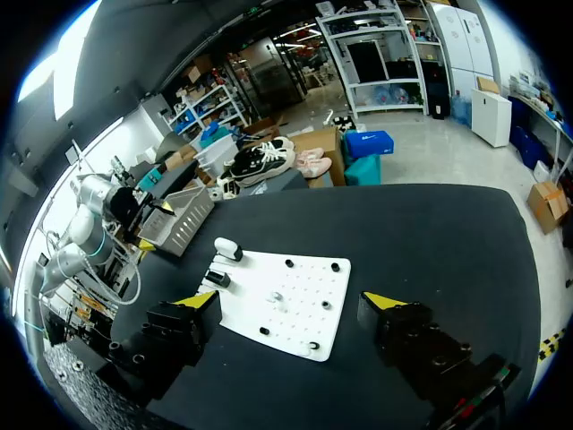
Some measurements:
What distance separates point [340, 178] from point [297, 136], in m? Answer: 0.520 metres.
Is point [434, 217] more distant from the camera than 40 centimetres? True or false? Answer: False.
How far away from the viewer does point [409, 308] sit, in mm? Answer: 68 millimetres.
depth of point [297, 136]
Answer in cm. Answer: 137.3 centimetres.
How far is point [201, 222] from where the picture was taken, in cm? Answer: 56.6 centimetres.
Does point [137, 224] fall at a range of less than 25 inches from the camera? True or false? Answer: True.
